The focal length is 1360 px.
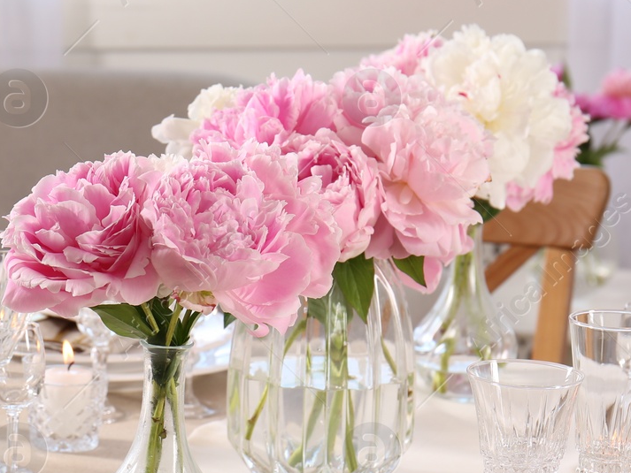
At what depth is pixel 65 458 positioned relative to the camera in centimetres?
121

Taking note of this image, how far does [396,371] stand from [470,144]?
8.5 inches

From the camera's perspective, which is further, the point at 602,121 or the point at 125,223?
the point at 602,121

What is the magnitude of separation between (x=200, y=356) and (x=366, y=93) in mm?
532

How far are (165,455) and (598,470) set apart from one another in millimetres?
305

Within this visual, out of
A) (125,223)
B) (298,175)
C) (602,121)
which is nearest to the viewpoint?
(125,223)

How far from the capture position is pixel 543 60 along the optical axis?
127 cm

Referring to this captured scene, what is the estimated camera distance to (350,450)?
3.69ft

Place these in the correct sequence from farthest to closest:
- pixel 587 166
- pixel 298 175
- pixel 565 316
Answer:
pixel 587 166 > pixel 565 316 > pixel 298 175

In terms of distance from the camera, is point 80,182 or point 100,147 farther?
point 100,147

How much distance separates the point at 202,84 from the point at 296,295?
1796 millimetres

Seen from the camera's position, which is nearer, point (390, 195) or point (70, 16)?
point (390, 195)

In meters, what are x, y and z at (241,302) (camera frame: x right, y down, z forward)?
(-0.05, 0.04, 0.85)

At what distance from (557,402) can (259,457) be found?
12.2 inches

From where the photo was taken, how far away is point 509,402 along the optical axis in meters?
0.91

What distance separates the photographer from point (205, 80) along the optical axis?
2.63 metres

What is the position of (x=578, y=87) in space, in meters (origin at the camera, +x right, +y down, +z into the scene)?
(0.62, -0.35, 3.31)

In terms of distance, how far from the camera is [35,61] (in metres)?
2.91

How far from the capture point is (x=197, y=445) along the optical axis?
1.28 m

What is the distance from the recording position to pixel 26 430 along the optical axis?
130cm

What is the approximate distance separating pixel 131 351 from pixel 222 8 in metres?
1.75

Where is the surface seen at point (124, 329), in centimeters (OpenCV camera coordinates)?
(-13, 6, 90)

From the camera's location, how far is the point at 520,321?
2728 mm
